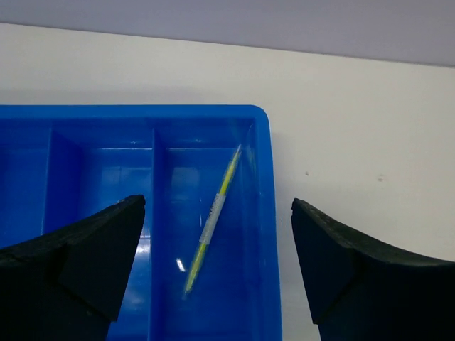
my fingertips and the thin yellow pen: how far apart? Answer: About 12 cm.
